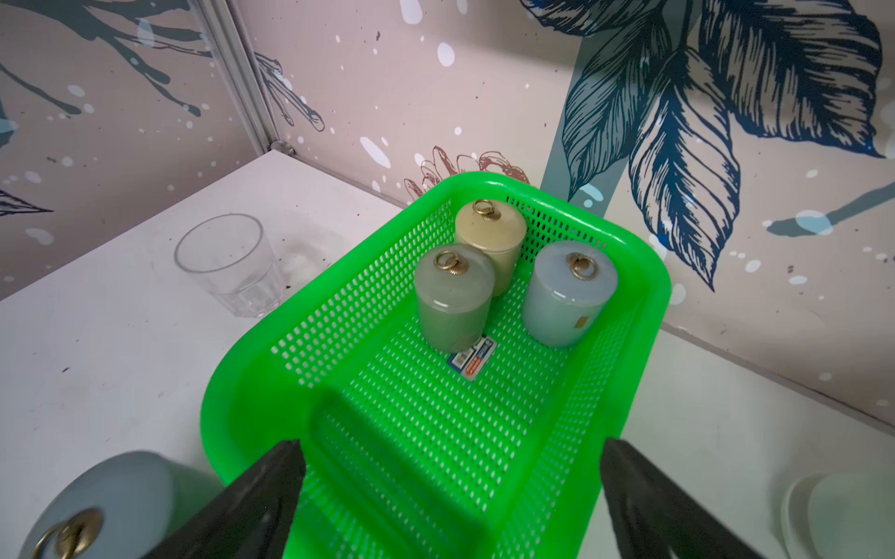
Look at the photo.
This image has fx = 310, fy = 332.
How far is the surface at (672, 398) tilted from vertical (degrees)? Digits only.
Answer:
90
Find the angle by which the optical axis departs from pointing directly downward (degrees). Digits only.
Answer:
40
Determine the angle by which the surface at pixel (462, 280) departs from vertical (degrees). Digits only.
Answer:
71
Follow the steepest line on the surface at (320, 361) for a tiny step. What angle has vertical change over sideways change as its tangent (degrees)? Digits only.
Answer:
78
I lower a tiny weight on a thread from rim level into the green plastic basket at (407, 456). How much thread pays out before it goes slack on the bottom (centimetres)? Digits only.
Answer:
9.4
